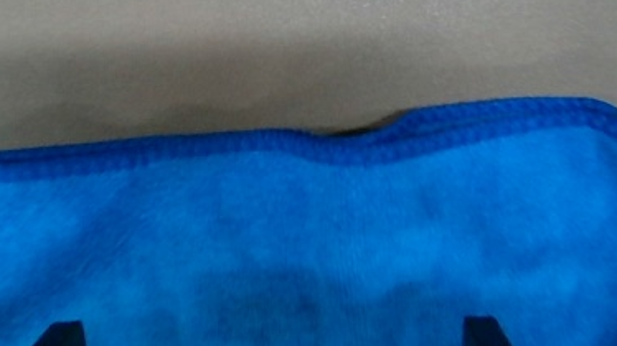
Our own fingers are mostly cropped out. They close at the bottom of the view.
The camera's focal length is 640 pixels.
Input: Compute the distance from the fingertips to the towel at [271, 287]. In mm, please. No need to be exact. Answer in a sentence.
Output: It measures 13 millimetres.
